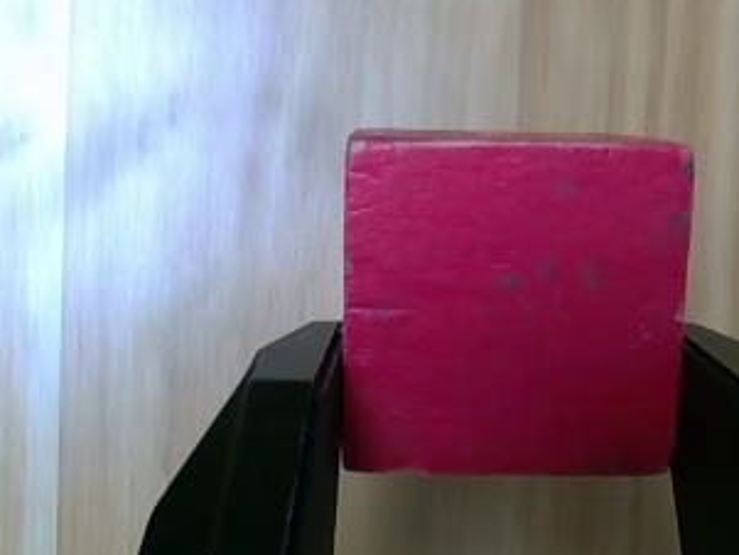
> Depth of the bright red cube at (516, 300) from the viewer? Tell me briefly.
Measured from the camera, the bright red cube at (516, 300) is 11.4 centimeters away.
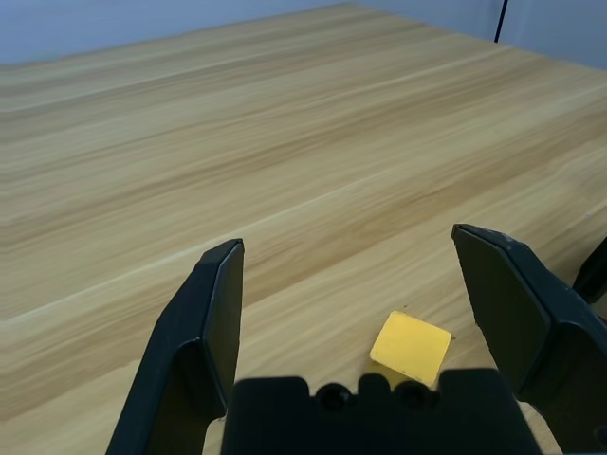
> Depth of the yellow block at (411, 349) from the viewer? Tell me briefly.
Measured from the camera, the yellow block at (411, 349) is 21.9 centimeters away.
